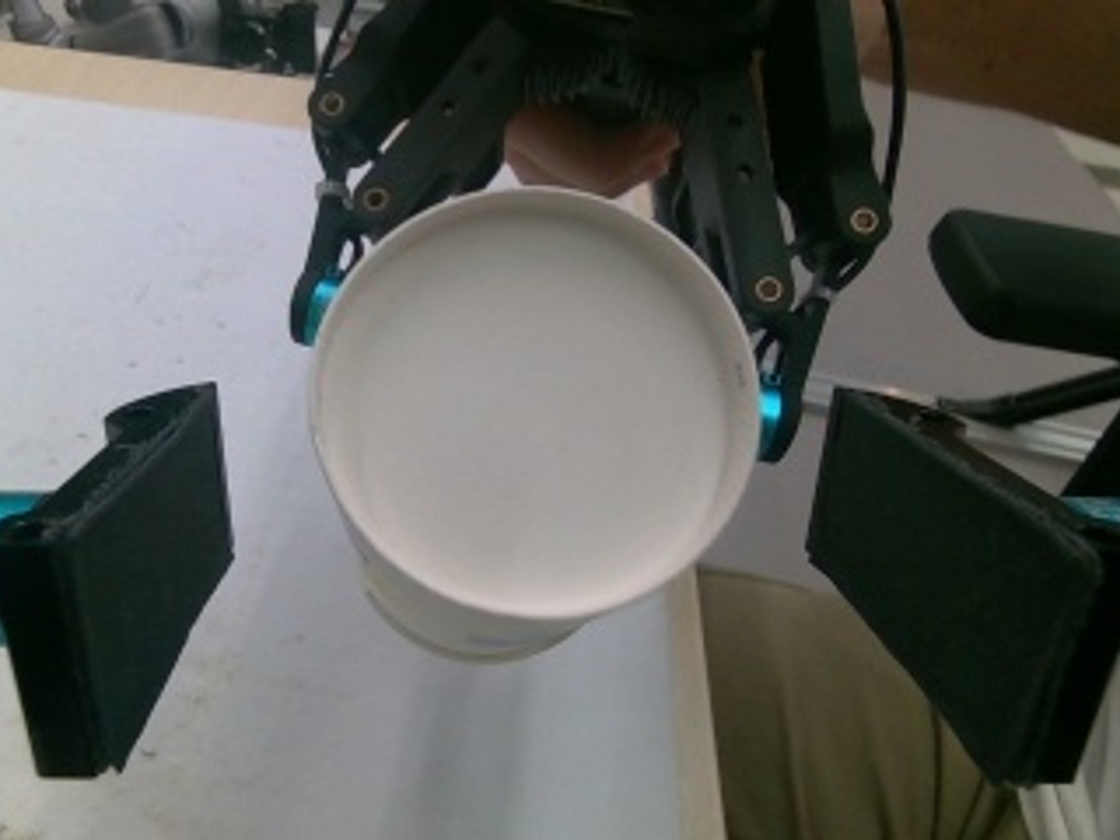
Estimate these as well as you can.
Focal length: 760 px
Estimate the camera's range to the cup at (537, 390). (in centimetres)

9.5

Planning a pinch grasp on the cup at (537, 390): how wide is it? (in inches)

2.1

